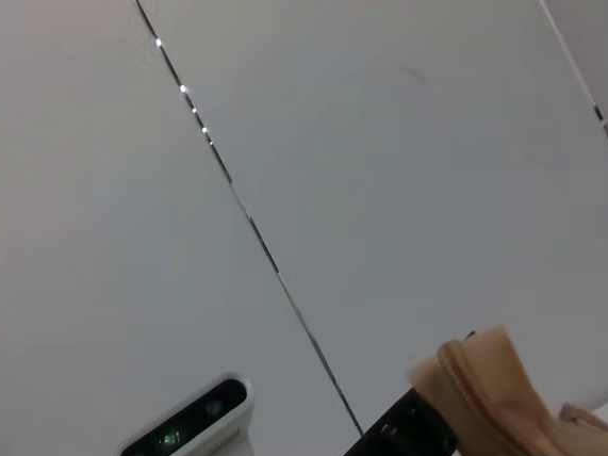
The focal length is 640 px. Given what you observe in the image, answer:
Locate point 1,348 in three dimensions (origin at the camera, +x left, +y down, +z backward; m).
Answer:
(0.322, 0.129, -0.695)

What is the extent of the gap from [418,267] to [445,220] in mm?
62

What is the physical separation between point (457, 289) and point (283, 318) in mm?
200

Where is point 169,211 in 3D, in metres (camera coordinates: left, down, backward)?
(0.147, -0.018, -0.705)

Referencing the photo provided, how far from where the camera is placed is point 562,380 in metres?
0.749

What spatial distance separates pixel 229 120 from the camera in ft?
2.322

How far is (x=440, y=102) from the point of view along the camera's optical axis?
2.387 ft

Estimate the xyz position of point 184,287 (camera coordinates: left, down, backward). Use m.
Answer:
(0.131, 0.065, -0.709)

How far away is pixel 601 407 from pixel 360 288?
1.006 ft

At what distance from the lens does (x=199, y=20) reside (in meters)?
0.701

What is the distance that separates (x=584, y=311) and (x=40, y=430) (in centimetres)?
61.8

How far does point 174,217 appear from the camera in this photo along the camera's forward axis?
27.79 inches

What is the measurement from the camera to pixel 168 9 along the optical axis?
69.7 cm

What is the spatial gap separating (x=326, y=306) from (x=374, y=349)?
0.242 feet

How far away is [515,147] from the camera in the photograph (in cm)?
73.6

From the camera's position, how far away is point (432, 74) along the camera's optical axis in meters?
0.726

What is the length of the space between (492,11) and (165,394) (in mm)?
560

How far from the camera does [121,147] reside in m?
0.698
